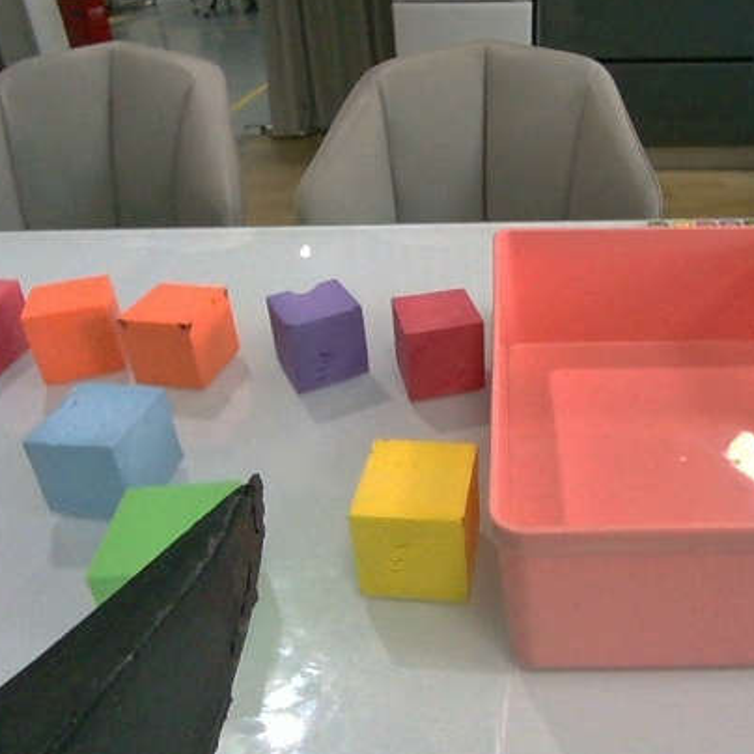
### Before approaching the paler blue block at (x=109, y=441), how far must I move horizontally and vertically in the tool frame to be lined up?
left: 22.7 cm; down: 20.4 cm

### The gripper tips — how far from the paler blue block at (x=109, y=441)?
40.3 cm

